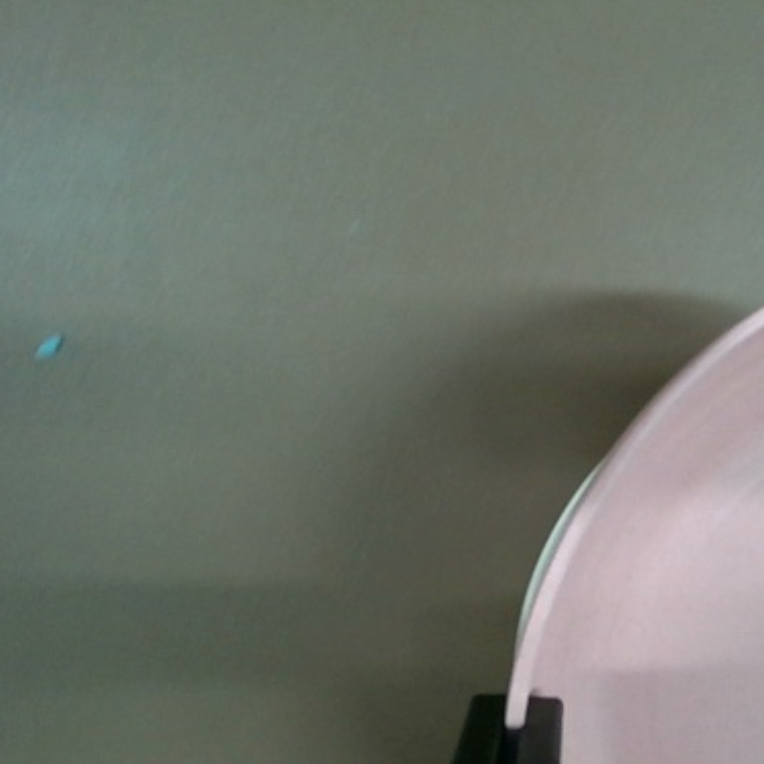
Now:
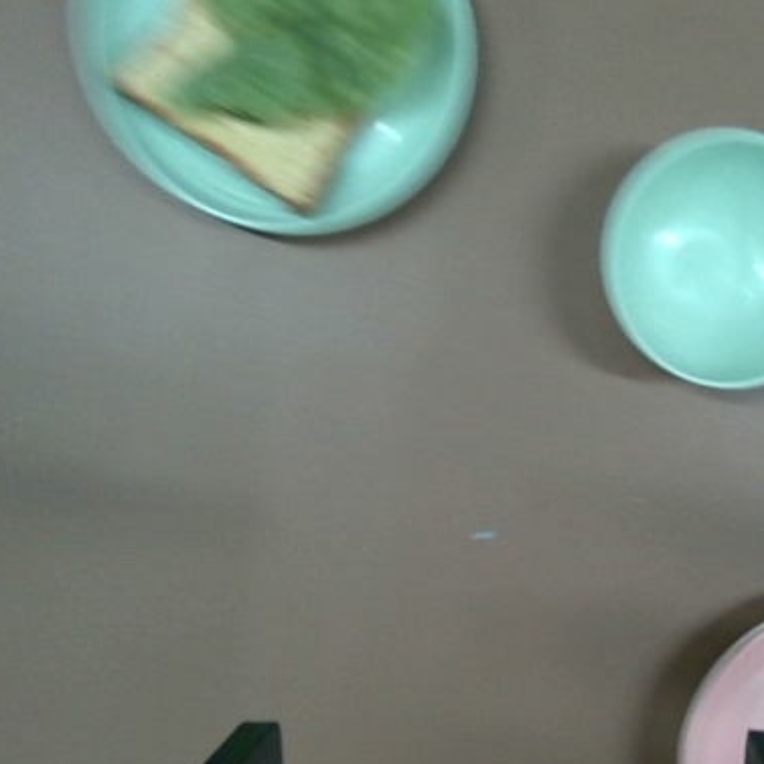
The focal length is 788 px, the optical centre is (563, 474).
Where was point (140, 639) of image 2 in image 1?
out of view
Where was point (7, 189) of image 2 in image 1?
out of view
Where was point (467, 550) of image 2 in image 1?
[23, 378]
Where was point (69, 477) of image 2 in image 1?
out of view
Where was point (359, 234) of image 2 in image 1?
out of view
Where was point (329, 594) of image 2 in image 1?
out of view
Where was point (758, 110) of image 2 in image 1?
out of view
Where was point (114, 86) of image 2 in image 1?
out of view
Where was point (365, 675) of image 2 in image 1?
out of view
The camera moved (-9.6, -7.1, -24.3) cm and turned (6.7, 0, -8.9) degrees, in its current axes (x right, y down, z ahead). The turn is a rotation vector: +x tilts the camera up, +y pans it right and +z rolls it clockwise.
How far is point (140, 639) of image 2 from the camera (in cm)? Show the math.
Same point in image 1: out of view, so can't triangulate
Depth by eye ≈ 45.9 cm
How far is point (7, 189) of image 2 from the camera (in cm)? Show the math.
Same point in image 1: out of view, so can't triangulate
Depth by eye ≈ 42.7 cm
